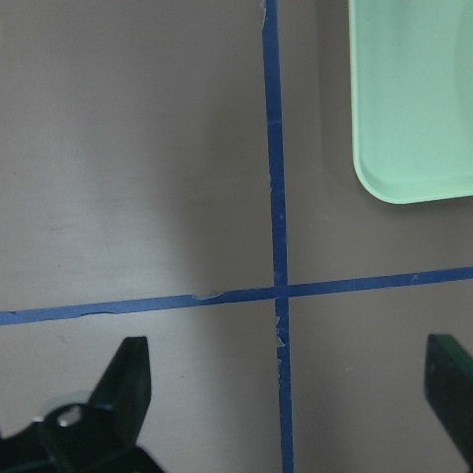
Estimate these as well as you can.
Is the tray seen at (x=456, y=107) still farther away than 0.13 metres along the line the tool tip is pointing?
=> yep
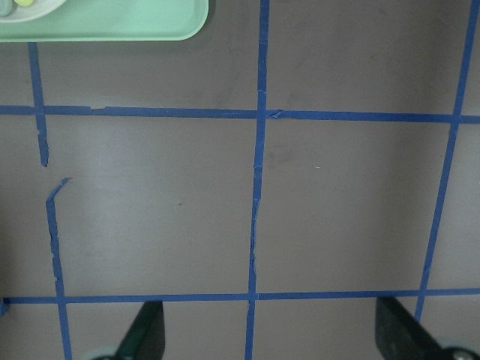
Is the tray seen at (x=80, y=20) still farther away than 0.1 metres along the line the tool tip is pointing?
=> yep
